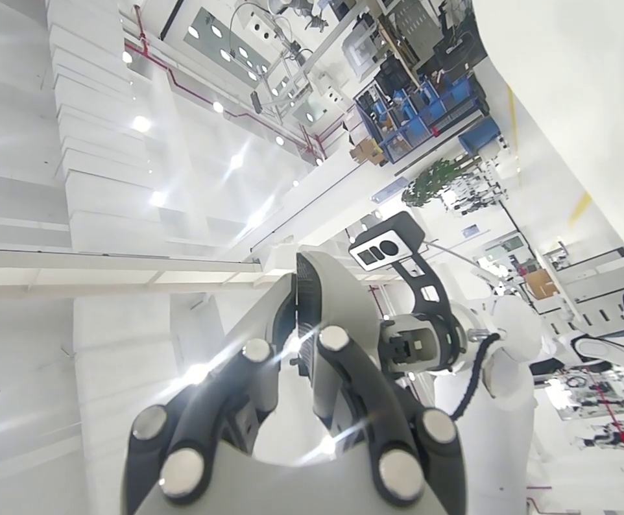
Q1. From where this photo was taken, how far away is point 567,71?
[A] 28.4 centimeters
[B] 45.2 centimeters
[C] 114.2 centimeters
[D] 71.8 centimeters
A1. [A]

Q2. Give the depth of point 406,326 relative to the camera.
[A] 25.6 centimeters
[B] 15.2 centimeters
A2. [A]

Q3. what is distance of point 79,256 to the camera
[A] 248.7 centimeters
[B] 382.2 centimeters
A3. [B]

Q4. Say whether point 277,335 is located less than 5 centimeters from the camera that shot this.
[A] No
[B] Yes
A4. [A]

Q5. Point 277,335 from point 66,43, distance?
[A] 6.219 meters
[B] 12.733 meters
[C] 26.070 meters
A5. [A]

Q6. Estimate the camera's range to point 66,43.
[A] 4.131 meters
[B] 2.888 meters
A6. [A]

